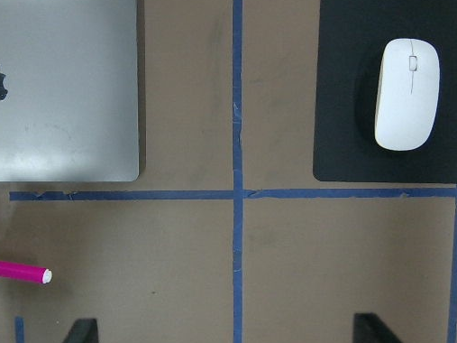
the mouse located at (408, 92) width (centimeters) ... 6.0
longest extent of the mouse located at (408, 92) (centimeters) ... 11.0
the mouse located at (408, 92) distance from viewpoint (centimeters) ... 41.0
